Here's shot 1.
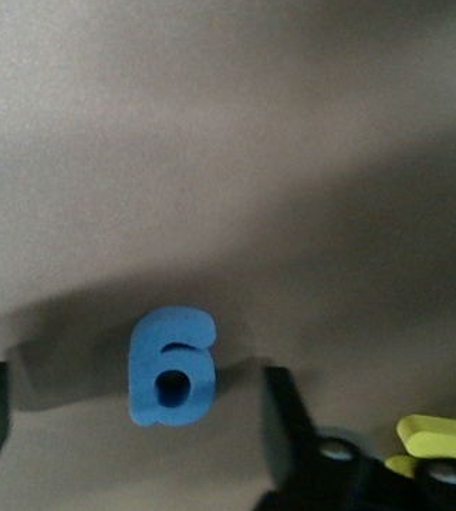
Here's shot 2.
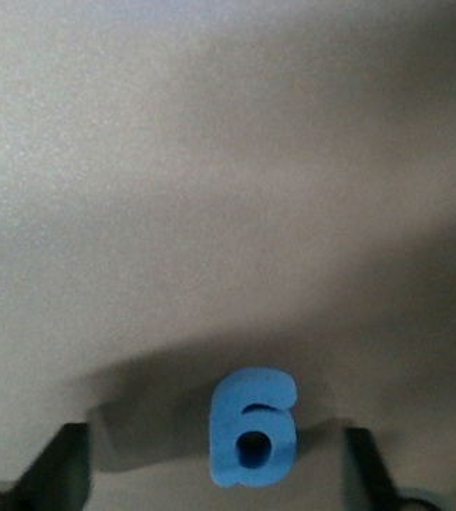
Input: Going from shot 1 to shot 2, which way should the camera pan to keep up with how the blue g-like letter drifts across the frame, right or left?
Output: Right
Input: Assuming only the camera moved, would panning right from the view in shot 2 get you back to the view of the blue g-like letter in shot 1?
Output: Yes
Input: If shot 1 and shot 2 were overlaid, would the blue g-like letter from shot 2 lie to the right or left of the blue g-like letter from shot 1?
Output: Right
